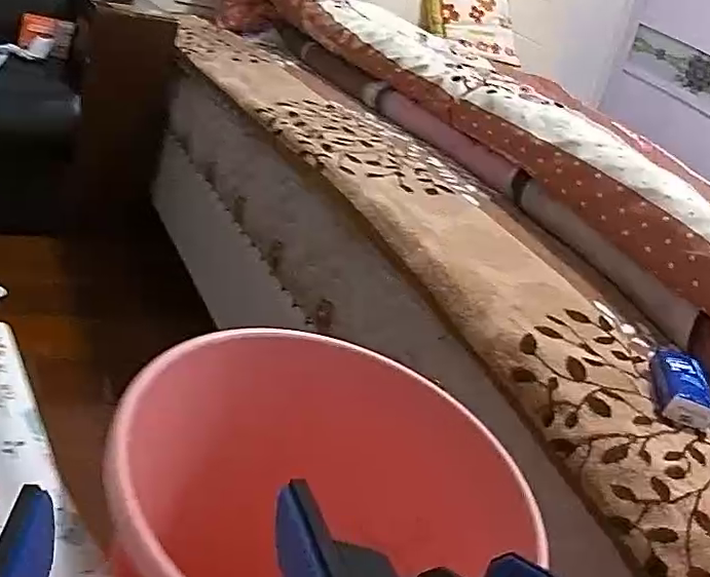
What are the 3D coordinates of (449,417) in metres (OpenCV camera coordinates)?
(0.059, 0.075, 0.374)

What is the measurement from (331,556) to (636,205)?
70.7cm

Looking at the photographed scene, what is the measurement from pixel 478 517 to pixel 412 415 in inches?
2.96

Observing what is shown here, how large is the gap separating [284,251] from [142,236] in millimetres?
649

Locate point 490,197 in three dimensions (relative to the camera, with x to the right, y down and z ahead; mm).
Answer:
(194, -126, 871)

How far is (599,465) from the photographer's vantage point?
465 millimetres

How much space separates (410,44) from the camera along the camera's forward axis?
3.792 ft

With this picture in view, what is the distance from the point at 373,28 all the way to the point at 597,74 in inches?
79.17

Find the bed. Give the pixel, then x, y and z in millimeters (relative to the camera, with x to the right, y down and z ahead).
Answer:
(535, 282), at (194, -8, 657)

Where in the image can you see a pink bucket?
(320, 436)

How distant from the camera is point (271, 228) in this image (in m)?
0.939

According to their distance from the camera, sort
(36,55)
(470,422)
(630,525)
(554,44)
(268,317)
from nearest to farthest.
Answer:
1. (470,422)
2. (630,525)
3. (268,317)
4. (36,55)
5. (554,44)

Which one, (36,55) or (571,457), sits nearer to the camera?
(571,457)

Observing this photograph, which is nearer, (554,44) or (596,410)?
(596,410)

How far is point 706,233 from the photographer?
2.046 feet

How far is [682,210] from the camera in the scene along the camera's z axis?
657 millimetres

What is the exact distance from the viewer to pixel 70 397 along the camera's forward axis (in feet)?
3.086

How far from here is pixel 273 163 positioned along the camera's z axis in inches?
36.92

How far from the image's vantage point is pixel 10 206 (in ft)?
3.960

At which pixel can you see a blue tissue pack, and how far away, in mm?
[684,383], 515 mm
